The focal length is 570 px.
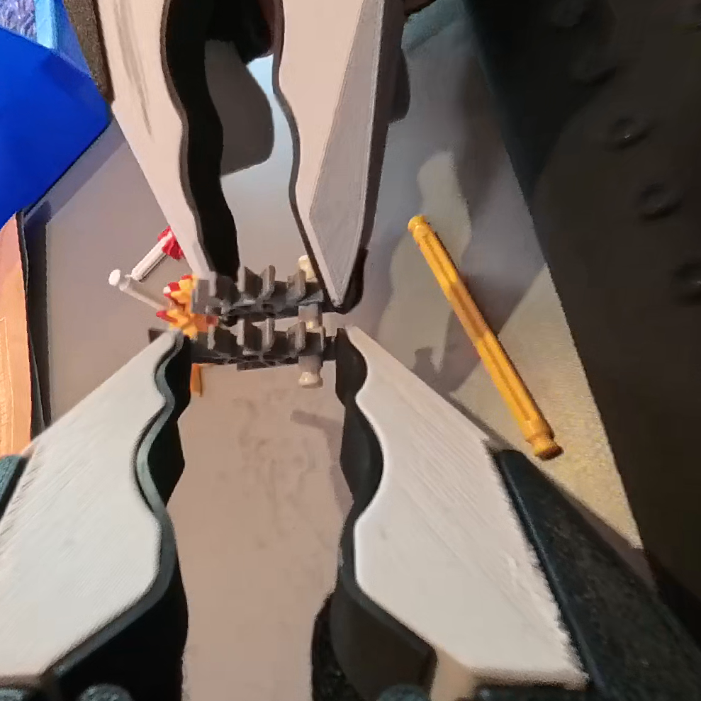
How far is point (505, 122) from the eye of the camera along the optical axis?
18.2cm

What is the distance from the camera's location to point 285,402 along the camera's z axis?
0.201 metres

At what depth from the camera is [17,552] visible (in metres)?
0.068

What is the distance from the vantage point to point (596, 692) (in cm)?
6.2

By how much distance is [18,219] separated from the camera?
0.327m

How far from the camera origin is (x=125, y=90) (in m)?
0.144

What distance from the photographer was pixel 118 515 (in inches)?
2.98

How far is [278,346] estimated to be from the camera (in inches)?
5.27

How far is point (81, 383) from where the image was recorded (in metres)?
0.270
